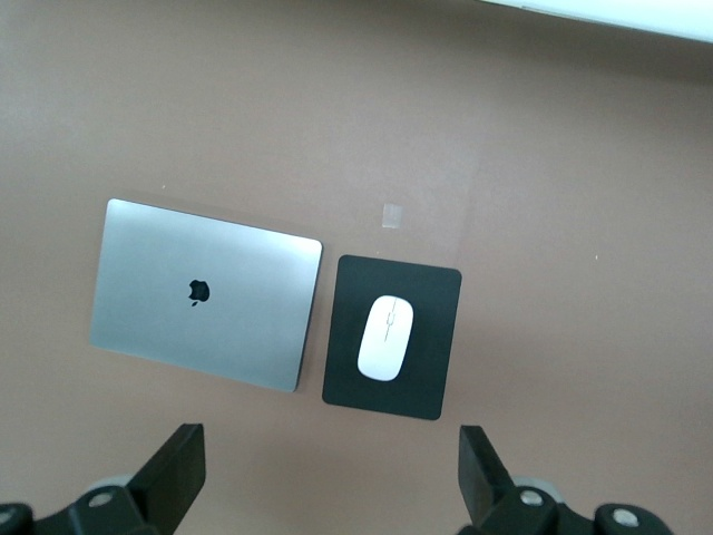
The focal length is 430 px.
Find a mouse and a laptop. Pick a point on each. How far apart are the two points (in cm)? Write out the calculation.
Mouse: at (387, 331), depth ≈ 56.6 cm
Laptop: at (204, 294), depth ≈ 58.3 cm
Gap across the image ≈ 25.0 cm
Depth gap = 58.3 - 56.6 = 1.7 cm
Total distance = sqrt(gap across the image^2 + depth gap^2) = sqrt(25.0^2 + 1.7^2) = 25.1 cm
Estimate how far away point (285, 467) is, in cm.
60.6
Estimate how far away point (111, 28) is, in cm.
57.3
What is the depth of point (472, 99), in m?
0.54
